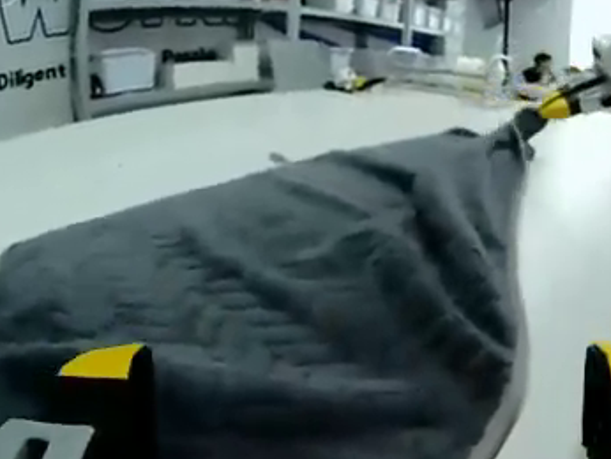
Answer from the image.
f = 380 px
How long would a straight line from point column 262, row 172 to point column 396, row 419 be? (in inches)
13.1
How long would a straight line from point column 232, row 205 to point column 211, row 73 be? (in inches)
93.9
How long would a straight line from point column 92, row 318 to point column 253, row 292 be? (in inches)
3.9
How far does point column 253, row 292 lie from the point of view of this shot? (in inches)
8.5
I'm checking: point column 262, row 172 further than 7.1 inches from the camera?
yep
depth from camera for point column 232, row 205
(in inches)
13.3
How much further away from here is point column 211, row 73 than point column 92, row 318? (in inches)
86.9
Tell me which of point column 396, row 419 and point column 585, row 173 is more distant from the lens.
point column 585, row 173
